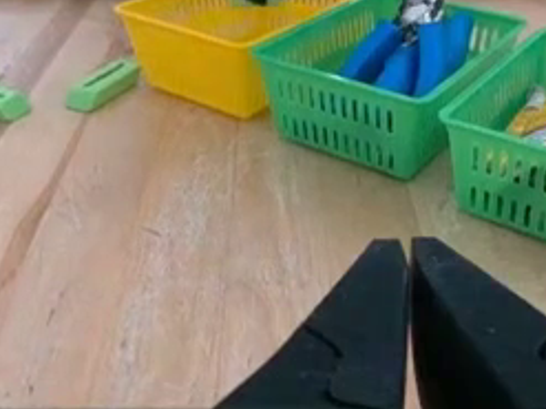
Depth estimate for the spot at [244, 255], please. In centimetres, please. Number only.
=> 33.9
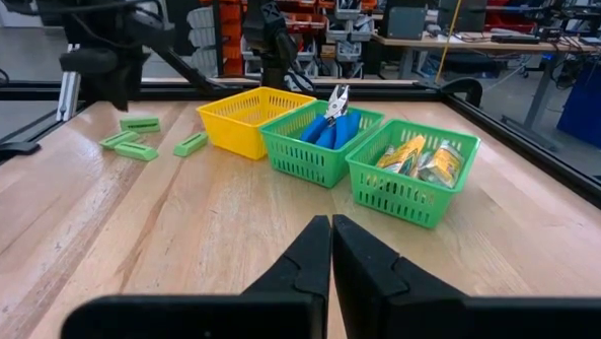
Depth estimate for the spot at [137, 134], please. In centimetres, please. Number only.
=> 50.4
